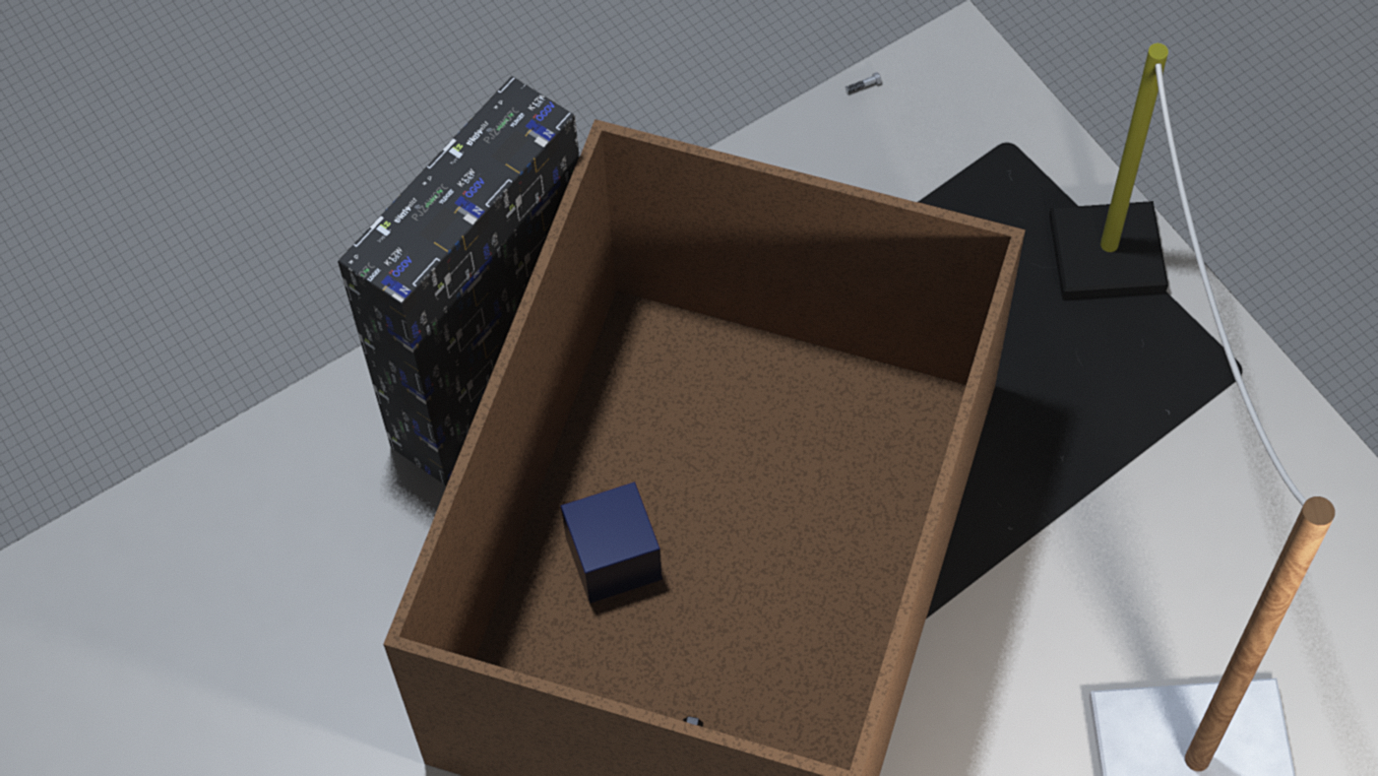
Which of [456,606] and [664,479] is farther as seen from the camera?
[664,479]

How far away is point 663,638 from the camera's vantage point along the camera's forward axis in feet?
5.673

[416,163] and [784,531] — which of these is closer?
[784,531]

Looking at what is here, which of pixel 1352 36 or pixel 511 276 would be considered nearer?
pixel 511 276

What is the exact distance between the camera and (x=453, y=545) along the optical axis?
157.3 cm

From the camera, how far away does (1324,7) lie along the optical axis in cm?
294.3

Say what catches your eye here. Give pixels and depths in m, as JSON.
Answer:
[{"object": "box", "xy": [457, 269], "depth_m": 1.597}]

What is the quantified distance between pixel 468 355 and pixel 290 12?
4.555ft

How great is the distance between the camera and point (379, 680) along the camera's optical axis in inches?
67.83

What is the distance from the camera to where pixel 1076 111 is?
2880 mm

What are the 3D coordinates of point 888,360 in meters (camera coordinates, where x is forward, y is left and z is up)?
(1.823, -0.147, 0.020)

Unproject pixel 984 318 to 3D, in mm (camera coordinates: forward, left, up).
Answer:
(1726, -207, 49)

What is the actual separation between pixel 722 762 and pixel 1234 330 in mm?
586

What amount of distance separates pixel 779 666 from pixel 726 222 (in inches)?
12.28

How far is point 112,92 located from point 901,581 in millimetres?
1520

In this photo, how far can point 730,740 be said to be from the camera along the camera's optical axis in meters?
1.465

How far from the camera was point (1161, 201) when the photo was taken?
2.821m

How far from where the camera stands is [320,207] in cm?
283.9
